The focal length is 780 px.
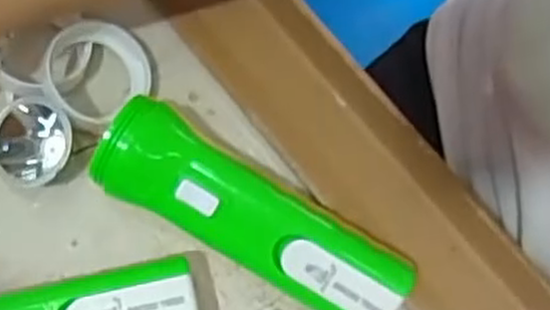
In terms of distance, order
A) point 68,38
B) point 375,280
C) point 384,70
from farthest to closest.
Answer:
point 384,70 > point 68,38 > point 375,280

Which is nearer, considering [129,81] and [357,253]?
[357,253]

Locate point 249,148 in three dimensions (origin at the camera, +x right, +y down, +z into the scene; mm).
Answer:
(-13, -4, 404)

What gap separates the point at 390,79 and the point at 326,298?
9.39 inches

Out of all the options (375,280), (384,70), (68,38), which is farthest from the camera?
(384,70)

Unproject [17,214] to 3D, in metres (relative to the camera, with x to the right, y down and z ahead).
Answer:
(-0.130, 0.030, 0.392)

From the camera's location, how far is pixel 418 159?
36.8 centimetres

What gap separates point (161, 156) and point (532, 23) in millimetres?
171

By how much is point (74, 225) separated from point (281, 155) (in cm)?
11.1

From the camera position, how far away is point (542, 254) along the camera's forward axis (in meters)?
0.36

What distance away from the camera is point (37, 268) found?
0.39 m

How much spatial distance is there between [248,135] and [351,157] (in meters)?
0.06

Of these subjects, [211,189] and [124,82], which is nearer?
[211,189]

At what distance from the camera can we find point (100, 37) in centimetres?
40.1

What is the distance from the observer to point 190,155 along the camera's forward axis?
362mm

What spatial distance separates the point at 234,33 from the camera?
41.7 cm

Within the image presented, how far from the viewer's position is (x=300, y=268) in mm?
358

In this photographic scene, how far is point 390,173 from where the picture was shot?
0.41m

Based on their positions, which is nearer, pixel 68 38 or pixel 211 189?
pixel 211 189

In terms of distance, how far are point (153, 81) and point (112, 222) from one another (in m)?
0.08

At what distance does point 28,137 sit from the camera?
0.38 meters

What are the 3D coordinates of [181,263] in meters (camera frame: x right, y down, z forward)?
(-0.043, 0.051, 0.363)

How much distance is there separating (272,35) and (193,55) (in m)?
0.04
